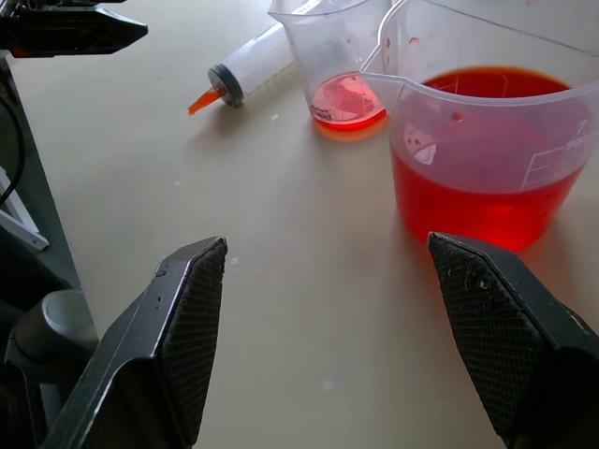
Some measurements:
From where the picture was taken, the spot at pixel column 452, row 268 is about 3.5 in away.
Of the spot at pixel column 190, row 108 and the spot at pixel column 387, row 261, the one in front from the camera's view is the spot at pixel column 387, row 261.
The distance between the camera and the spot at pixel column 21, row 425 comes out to 10.5 in.
